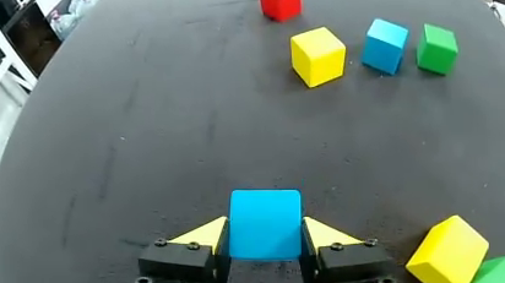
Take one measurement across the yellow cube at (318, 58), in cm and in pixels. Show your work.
Physical size ≈ 3.9 cm
Edges: (310, 31), (326, 80)
Size in the image = √((326 - 310)² + (80 - 31)²) = 52 px
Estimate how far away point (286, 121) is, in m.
0.180
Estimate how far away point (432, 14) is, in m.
0.245
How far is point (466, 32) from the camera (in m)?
0.223
